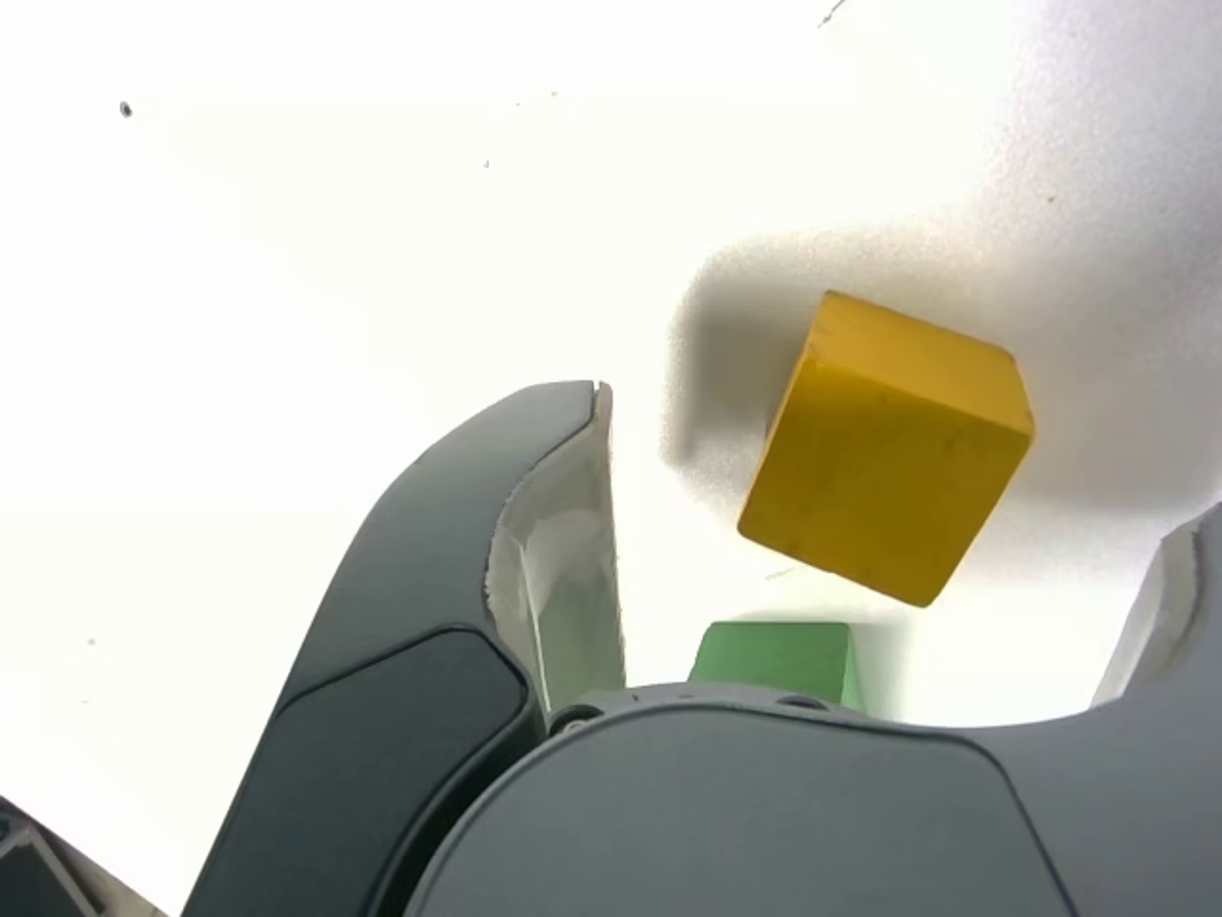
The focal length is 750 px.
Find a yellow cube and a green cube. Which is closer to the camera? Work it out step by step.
Yellow cube: pixel (886, 446), depth ≈ 13.1 cm
Green cube: pixel (772, 658), depth ≈ 19.6 cm
Comparison: 13.1 < 19.6
Closer to the camera: yellow cube
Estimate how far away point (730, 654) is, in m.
0.20
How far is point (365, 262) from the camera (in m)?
0.20
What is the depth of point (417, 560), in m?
0.08
